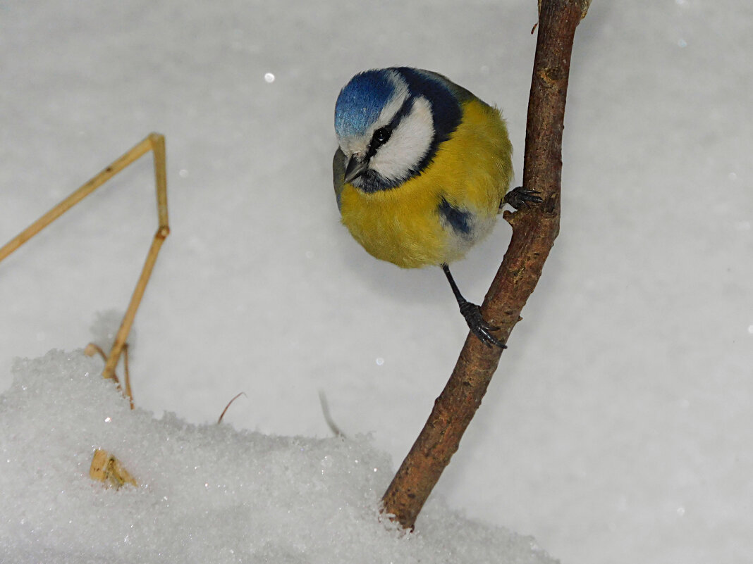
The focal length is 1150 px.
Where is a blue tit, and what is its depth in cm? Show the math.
Location: (420, 170)
Edge pixels: (382, 69), (490, 344)
Size in pixels = √((490 - 382)² + (344 - 69)²) = 295 px
Real size ≈ 7.9 cm
Depth = focal length · real size / size in pixels = 1150 · 7.9 / 295 = 30.8 cm
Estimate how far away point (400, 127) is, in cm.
30.4
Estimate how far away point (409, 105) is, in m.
0.307
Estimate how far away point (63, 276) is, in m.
0.383
